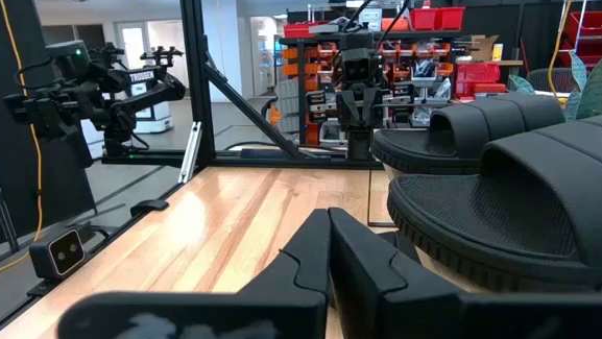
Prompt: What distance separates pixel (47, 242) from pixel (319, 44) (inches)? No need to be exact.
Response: 91 inches

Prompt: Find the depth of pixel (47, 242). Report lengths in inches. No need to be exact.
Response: 15 inches

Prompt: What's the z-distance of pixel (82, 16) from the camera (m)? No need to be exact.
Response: 4.76 meters

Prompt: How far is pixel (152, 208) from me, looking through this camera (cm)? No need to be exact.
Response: 59 centimeters

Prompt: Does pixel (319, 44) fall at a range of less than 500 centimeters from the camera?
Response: yes

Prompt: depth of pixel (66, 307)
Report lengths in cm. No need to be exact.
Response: 36 centimeters

